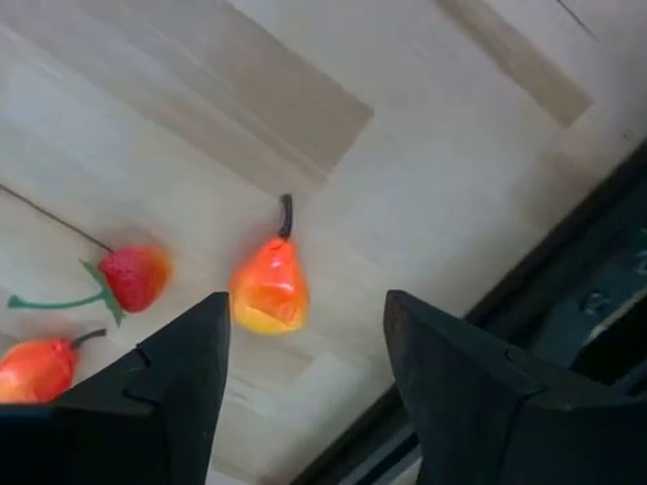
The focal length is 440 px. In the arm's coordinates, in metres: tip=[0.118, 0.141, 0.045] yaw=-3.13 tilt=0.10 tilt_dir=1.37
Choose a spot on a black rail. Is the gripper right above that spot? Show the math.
Black rail: at (601, 295)
Going straight down, the gripper lands at: (307, 223)
Error right in the image: about 0.100 m
Error up in the image: about -0.015 m
Image right, in the arm's axes = (cos(yaw), sin(yaw)) = (cos(-3.13), sin(-3.13)) = (-1.000, -0.012)
Image up, in the arm's axes = (-sin(yaw), cos(yaw)) = (0.012, -1.000)
Move = error right * image right + error up * image up = 0.100 * (-1.000, -0.012) + (-0.015) * (0.012, -1.000) = (-0.100, 0.014) m
Goal = tip + move = (0.118, 0.141) + (-0.100, 0.014) = (0.018, 0.155) m
Distance to move = sqrt((-0.100)^2 + 0.014^2) = 0.101 m
Lined up (within 0.02 m)? 0.101 >= 0.02, so no
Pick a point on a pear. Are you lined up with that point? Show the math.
Pear: at (270, 286)
Going straight down, the gripper lands at: (307, 223)
Error right in the image: about -0.012 m
Error up in the image: about -0.012 m
Image right, in the arm's axes = (cos(yaw), sin(yaw)) = (cos(-3.13), sin(-3.13)) = (-1.000, -0.012)
Image up, in the arm's axes = (-sin(yaw), cos(yaw)) = (0.012, -1.000)
Move = error right * image right + error up * image up = -0.012 * (-1.000, -0.012) + (-0.012) * (0.012, -1.000) = (0.012, 0.012) m
Goal = tip + move = (0.118, 0.141) + (0.012, 0.012) = (0.130, 0.153) m
Distance to move = sqrt(0.012^2 + 0.012^2) = 0.017 m
Lined up (within 0.02 m)? 0.017 < 0.02, so yes
